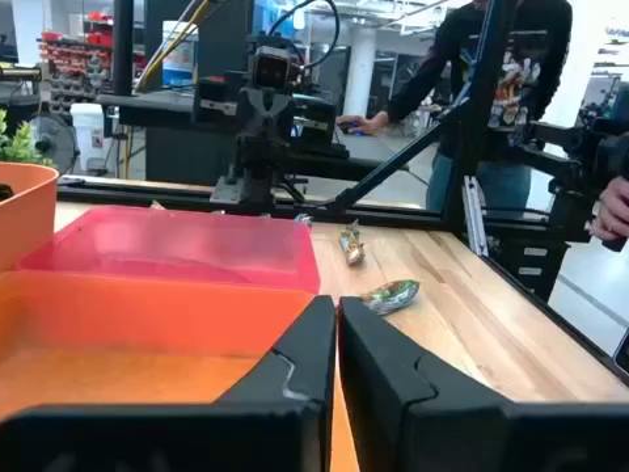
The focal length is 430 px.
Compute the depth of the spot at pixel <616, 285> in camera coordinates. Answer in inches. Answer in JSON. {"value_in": 96}
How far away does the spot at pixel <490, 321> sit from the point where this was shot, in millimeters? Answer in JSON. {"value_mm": 488}
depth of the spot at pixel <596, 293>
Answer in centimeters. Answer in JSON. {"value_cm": 232}
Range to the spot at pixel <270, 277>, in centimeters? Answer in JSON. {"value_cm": 51}
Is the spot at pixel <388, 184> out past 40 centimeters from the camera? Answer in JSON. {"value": true}
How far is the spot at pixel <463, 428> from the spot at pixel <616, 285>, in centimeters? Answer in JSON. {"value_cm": 293}
